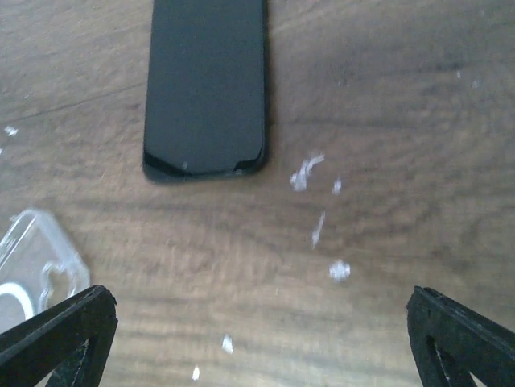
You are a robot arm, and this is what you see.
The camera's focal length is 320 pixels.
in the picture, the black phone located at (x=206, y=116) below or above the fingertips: above
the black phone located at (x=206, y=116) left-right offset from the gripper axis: left: 2.9 centimetres
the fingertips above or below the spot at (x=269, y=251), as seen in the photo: below
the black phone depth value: 16.3 centimetres
